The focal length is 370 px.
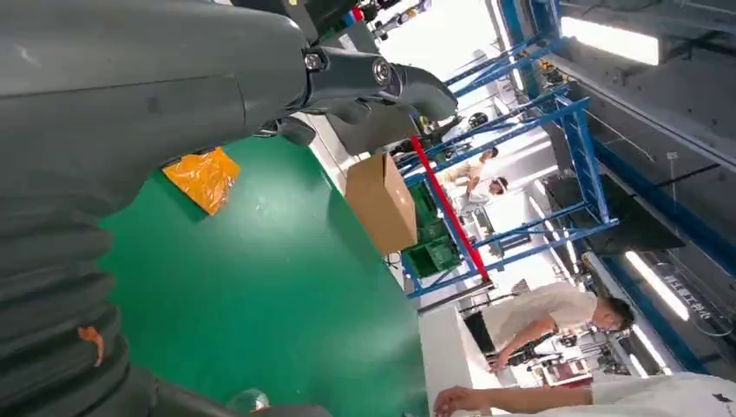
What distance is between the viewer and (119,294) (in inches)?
12.47

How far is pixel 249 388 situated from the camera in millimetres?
409

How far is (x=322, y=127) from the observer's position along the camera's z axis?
1.096m
